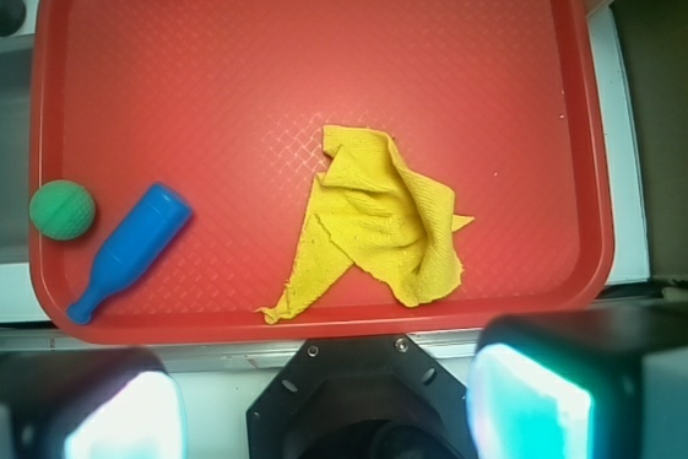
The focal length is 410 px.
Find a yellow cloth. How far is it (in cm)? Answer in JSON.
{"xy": [386, 220], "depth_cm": 27.1}
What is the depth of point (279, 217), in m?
0.287
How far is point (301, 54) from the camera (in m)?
0.295
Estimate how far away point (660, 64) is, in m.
0.273
